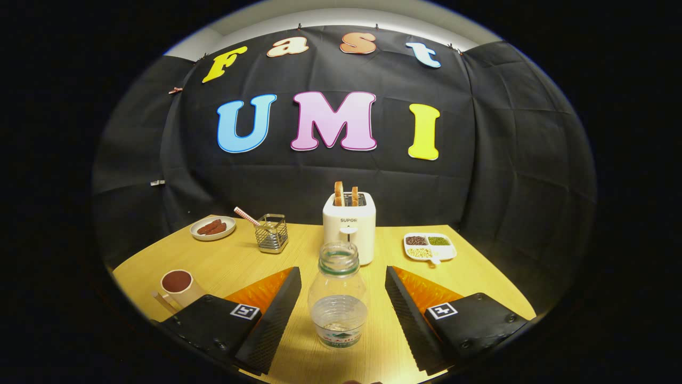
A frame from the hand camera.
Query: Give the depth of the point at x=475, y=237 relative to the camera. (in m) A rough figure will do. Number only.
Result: 0.73
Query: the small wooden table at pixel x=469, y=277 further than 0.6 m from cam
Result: No
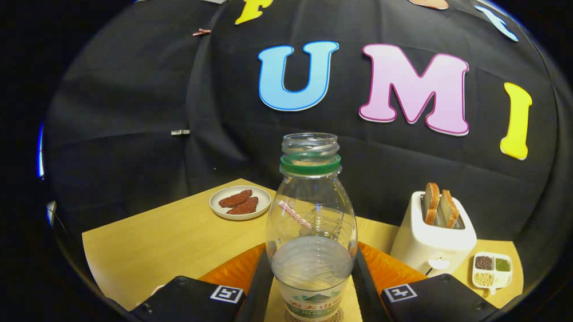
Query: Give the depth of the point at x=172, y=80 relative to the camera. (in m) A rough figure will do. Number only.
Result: 0.82
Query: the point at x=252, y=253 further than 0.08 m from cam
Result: Yes
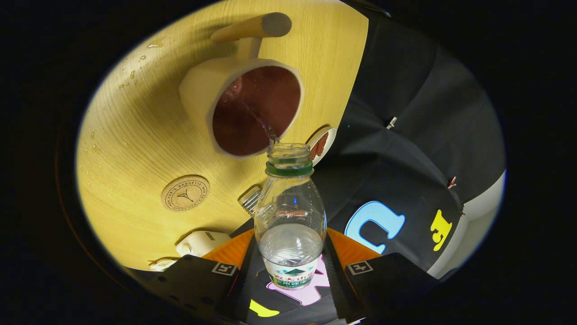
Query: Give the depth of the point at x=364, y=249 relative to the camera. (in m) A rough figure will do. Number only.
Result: 0.09
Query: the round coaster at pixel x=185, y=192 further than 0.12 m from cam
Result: Yes
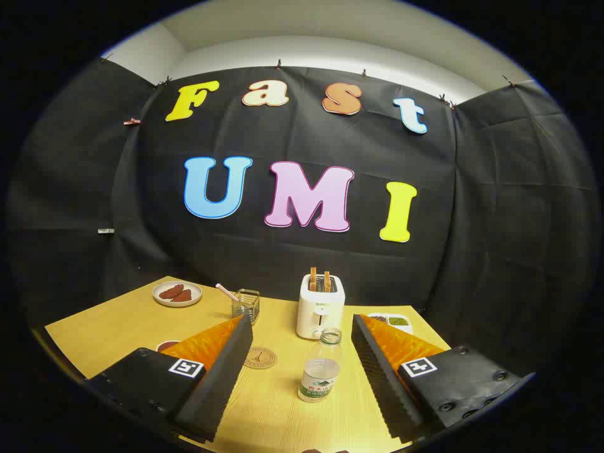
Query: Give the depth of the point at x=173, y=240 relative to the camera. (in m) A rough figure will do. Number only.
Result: 0.84
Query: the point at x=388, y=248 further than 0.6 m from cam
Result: Yes
